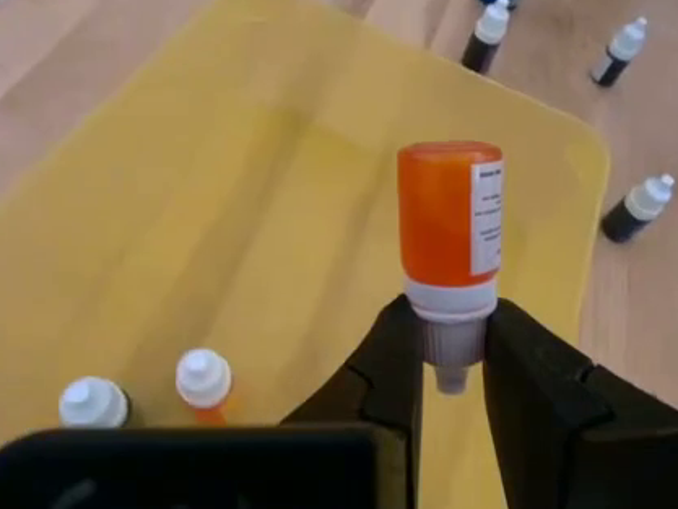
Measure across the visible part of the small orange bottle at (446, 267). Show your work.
Actual span ≈ 1.7 cm
Edge pixels: (404, 267), (498, 267)
Span in the image = 498 - 404 = 94 px
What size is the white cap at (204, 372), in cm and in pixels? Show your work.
Actual span ≈ 2.0 cm
Edge pixels: (204, 348), (204, 407)
Span in the image = 407 - 348 = 59 px
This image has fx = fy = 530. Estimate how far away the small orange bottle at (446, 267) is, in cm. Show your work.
Distance from the camera = focal length * actual span / span in the image = 530 * 1.7 / 94 = 9.6 cm
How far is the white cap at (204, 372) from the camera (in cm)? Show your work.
Distance from the camera = focal length * actual span / span in the image = 530 * 2.0 / 59 = 18.0 cm
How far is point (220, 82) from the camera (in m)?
0.28
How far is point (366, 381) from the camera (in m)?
0.07
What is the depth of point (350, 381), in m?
0.07
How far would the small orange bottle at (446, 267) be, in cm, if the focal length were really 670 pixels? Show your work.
Distance from the camera = focal length * actual span / span in the image = 670 * 1.7 / 94 = 12.1 cm
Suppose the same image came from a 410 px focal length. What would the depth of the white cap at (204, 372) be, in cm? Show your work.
Distance from the camera = focal length * actual span / span in the image = 410 * 2.0 / 59 = 13.9 cm
